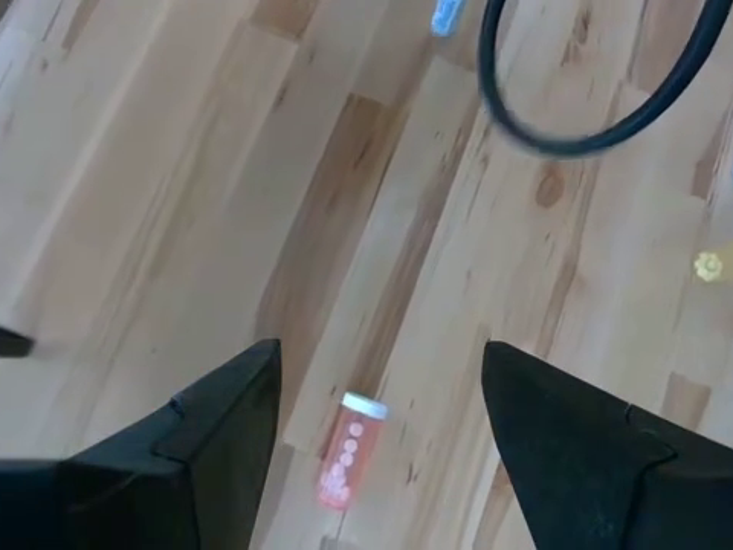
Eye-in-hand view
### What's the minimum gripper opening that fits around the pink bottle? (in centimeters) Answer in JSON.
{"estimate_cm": 2.5}

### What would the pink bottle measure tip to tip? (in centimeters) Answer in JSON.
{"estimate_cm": 6.9}

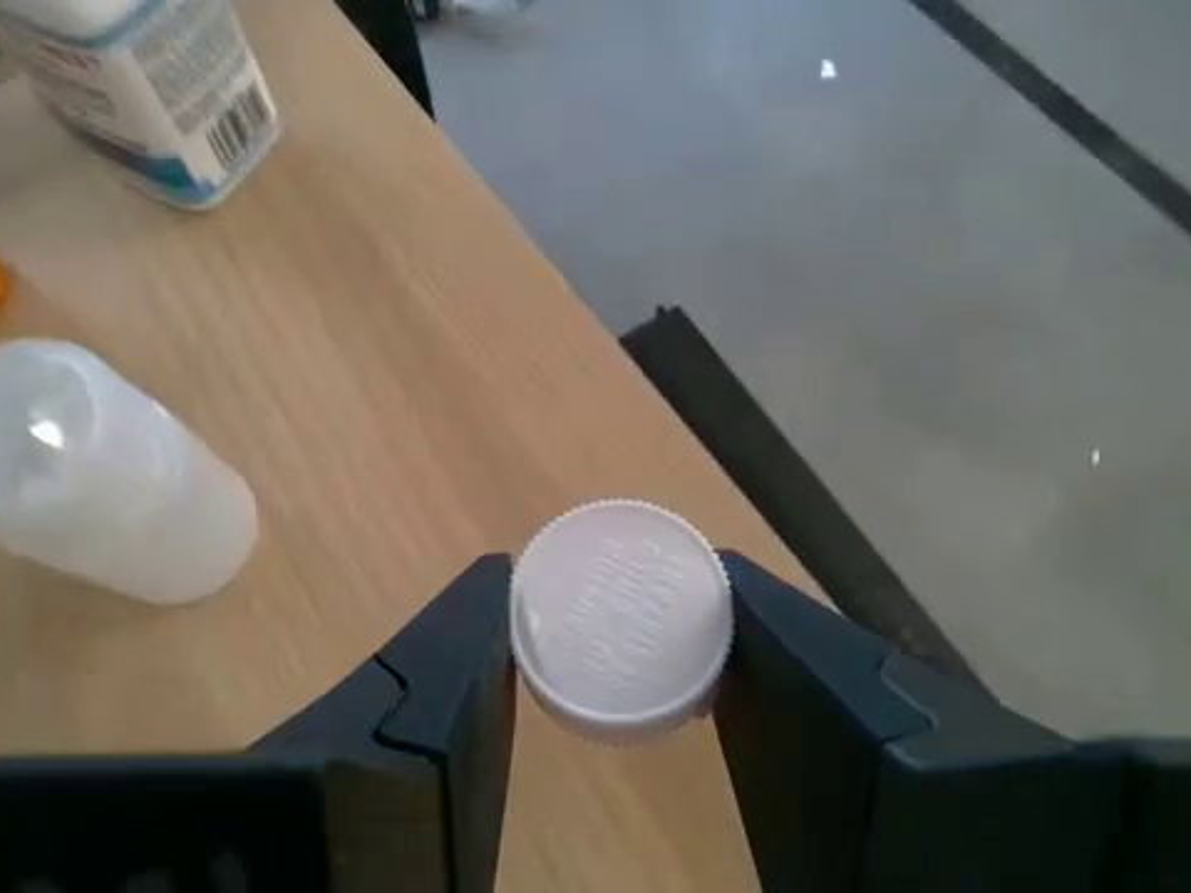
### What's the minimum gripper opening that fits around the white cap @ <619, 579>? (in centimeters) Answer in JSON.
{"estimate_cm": 2.4}

